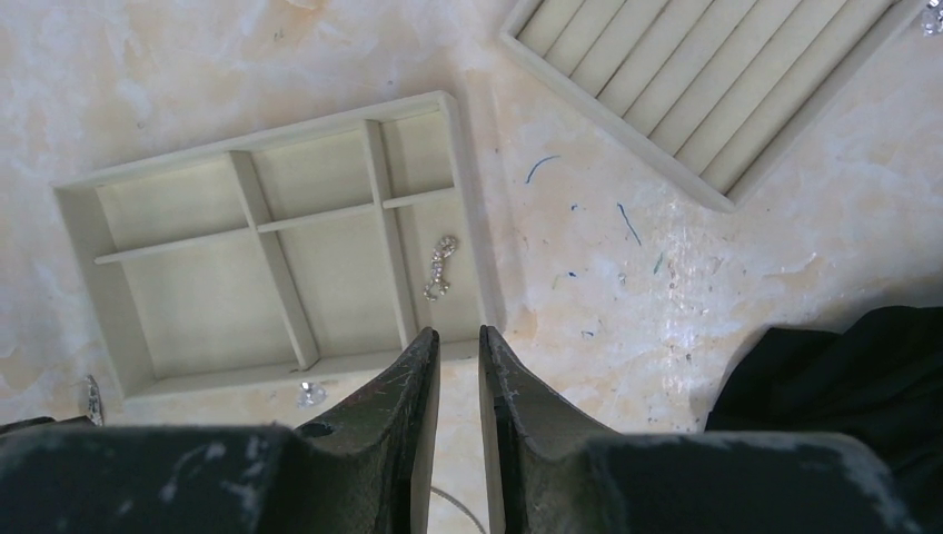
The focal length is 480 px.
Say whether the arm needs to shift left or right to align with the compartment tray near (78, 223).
left
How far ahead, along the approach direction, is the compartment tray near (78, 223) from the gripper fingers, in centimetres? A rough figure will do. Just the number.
12
